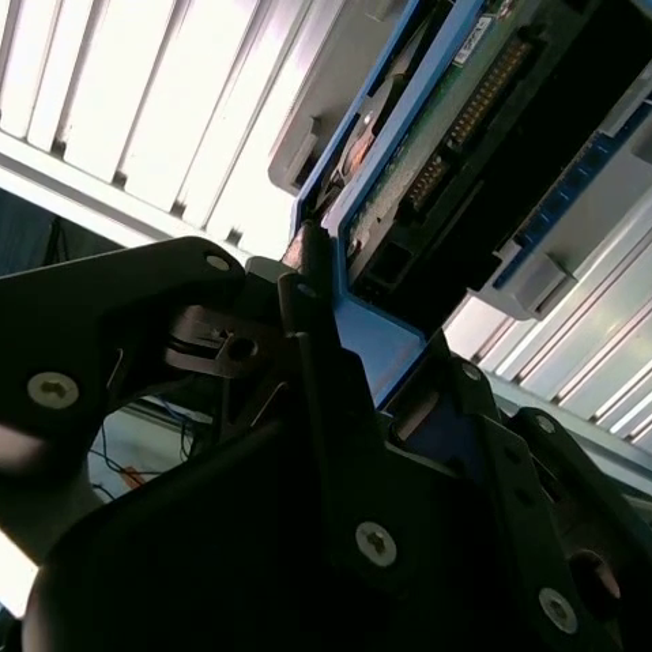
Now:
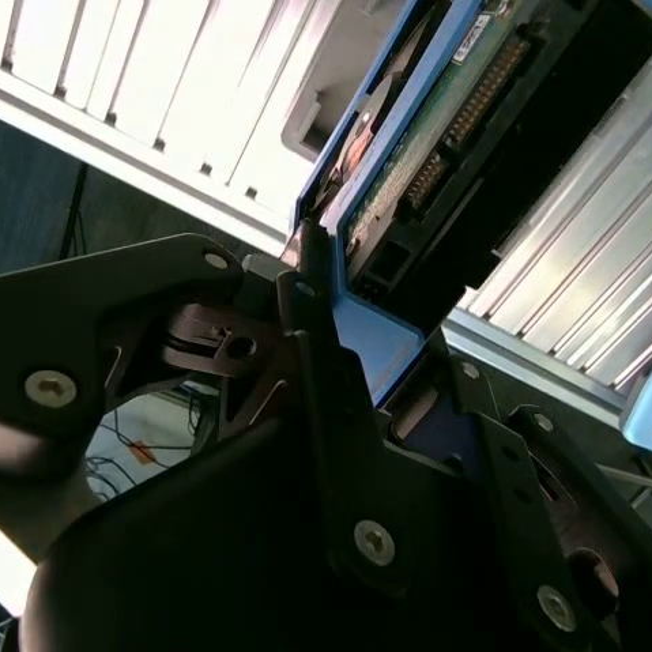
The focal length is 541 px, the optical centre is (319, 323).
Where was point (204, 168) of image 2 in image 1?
[176, 208]
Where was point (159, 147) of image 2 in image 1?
[120, 184]
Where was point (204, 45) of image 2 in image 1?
[170, 59]
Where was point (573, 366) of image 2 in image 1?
[618, 435]
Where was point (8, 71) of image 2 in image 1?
out of view
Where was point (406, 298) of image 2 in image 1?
moved
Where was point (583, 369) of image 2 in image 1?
[629, 438]
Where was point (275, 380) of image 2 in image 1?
on the gripper
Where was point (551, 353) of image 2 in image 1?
[593, 419]
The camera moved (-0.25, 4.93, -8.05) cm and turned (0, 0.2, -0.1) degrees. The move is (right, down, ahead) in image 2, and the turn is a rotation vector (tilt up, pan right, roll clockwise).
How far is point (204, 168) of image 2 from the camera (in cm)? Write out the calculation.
In image 1: (176, 208)
Lens distortion: small
With the camera's turn undone = (176, 208) rotated by (0, -0.2, 0.1) degrees = (174, 208)
Parallax in y = 208 − 168 = 40 px
Pixels from centre = 208 − 323 = -115 px
Depth = (focal length × move down − pixels from centre × move ahead) / parallax = (541 × 4.93 − (-115) × (-8.05)) / 40 = (2667.13 − 925.75) / 40 = 1741.38 / 40 = 43.5 cm
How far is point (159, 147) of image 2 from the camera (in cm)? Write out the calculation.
In image 1: (120, 184)
Lens distortion: small
With the camera's turn undone = (120, 184) rotated by (0, -0.2, 0.1) degrees = (118, 183)
Parallax in x = 118 − 159 = -41 px
Pixels from centre = 118 − 319 = -201 px
Depth = (focal length × move right − pixels from centre × move ahead) / parallax = (541 × (-0.25) − (-201) × (-8.05)) / (-41) = (-135.25 − 1618.05) / (-41) = -1753.3 / (-41) = 42.8 cm
